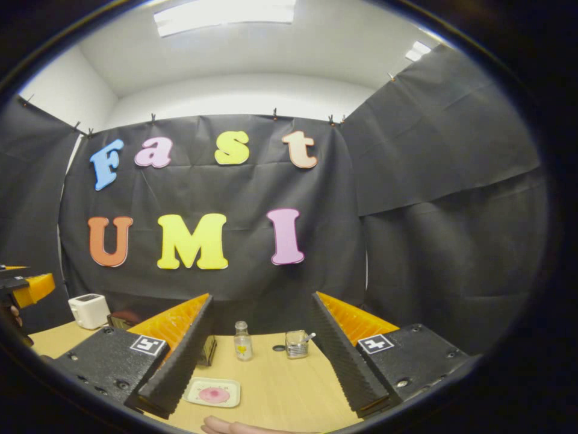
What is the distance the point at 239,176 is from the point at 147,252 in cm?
63.3

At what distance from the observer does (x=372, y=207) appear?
94.4cm

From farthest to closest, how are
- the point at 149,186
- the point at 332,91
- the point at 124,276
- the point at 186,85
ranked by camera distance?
the point at 332,91, the point at 186,85, the point at 149,186, the point at 124,276

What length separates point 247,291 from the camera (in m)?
0.812

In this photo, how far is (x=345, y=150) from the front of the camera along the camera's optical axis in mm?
1133

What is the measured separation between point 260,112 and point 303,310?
135.9 centimetres

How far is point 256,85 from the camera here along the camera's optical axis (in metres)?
1.208

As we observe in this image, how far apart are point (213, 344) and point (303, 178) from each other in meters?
0.995

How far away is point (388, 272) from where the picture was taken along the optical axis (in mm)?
798

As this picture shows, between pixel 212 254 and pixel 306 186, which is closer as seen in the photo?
pixel 212 254

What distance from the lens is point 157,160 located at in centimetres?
83.3

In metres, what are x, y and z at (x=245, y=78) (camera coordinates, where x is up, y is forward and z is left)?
(1.348, 1.221, 0.302)

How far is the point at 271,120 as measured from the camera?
1073 millimetres

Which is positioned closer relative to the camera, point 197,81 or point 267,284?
point 267,284

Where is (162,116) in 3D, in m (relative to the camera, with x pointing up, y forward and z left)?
(0.771, 0.901, 0.793)

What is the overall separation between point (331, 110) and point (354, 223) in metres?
0.973

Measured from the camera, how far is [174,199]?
828mm

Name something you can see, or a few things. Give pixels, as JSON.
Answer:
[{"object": "white rectangular plate", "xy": [214, 392]}, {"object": "clear bottle", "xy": [242, 341]}, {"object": "toaster", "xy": [89, 310]}, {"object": "spoon", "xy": [312, 336]}]
